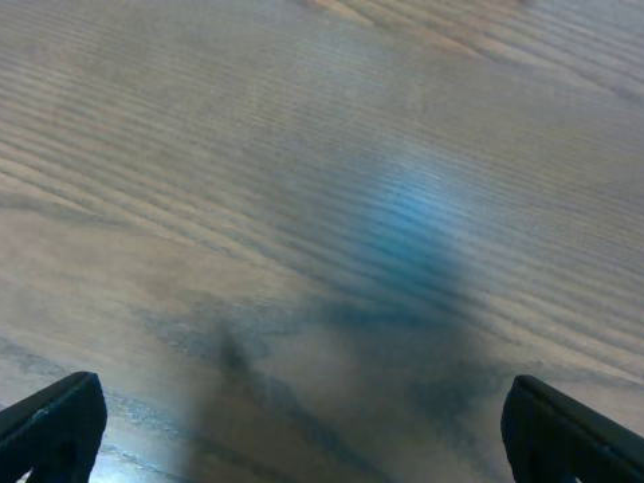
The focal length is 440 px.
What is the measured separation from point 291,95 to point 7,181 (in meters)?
0.151

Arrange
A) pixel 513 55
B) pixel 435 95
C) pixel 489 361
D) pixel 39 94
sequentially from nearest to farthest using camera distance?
1. pixel 489 361
2. pixel 39 94
3. pixel 435 95
4. pixel 513 55

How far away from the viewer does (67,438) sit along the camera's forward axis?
3.15 inches

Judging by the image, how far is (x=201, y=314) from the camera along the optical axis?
18.7 centimetres

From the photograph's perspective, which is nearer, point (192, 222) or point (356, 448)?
point (356, 448)

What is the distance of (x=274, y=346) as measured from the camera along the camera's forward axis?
186mm

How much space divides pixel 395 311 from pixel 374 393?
0.038m

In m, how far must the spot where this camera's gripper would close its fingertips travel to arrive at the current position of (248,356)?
0.093

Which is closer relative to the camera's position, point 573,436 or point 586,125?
point 573,436

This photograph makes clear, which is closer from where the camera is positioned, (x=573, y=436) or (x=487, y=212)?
(x=573, y=436)

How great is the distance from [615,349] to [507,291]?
54 mm

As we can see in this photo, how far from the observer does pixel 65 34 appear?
243 millimetres

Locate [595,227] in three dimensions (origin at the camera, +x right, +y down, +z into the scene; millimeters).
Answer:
(143, -7, 235)

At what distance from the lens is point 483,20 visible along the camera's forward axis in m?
0.294

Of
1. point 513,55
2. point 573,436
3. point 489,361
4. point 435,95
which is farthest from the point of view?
point 513,55

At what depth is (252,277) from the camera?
19.8 centimetres

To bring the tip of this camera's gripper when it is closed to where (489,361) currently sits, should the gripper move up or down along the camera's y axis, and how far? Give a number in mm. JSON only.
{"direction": "down", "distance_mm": 19}

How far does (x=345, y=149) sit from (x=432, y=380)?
0.123 m

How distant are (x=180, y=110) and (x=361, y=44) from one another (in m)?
0.119

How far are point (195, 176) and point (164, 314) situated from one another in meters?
0.071

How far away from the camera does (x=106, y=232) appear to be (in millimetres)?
197

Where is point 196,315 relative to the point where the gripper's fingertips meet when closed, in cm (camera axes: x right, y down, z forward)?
(-4.9, -0.2, 9.2)

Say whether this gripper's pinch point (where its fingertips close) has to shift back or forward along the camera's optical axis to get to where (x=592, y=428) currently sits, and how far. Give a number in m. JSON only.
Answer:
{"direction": "back", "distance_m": 0.024}

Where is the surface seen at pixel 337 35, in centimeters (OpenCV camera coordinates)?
(0.9, -12.8, 27.1)

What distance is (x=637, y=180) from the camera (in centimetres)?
25.3

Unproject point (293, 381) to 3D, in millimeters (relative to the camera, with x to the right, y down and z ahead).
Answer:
(-12, 59, 181)

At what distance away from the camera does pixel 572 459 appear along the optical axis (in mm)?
75
